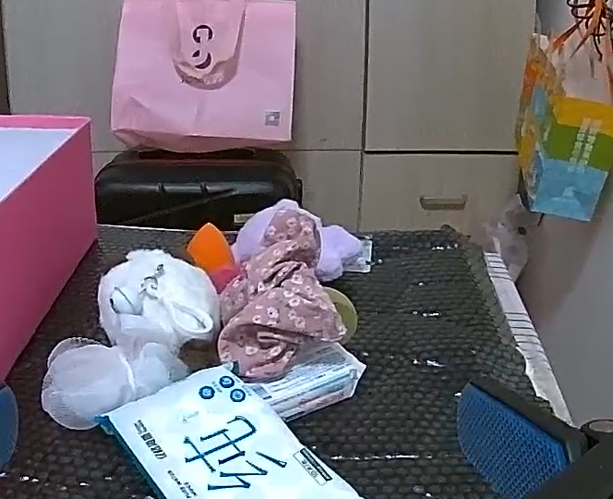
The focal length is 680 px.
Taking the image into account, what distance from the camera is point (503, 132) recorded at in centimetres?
138.2

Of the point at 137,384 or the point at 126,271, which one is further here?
the point at 126,271

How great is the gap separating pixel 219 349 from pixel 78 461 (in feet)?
0.330

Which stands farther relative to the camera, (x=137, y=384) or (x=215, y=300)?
(x=215, y=300)

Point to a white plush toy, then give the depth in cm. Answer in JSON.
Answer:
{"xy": [151, 298], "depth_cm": 39.1}

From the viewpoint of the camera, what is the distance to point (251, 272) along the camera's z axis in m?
0.409

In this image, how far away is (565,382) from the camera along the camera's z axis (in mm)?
1170

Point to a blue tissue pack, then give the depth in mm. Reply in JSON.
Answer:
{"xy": [239, 468], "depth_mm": 312}

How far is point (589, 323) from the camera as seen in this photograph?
107.5 centimetres

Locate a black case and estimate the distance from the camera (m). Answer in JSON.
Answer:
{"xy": [199, 187], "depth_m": 1.136}

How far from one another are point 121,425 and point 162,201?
0.839 m

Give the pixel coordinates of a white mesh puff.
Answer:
(91, 380)

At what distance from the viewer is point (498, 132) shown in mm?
1381

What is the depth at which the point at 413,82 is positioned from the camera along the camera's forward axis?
1.320 meters

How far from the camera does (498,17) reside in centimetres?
127.5

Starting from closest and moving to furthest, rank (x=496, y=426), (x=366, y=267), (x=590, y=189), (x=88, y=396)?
(x=496, y=426) < (x=88, y=396) < (x=366, y=267) < (x=590, y=189)

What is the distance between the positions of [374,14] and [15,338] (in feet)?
3.382

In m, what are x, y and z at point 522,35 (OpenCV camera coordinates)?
(0.442, -0.425, 1.295)

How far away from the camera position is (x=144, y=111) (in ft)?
3.760

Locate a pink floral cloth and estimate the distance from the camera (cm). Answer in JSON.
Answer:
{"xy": [277, 307], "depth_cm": 37.7}

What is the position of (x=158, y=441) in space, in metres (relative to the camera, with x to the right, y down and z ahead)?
(-0.070, 0.093, 0.319)

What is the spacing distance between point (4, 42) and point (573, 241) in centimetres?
113.3
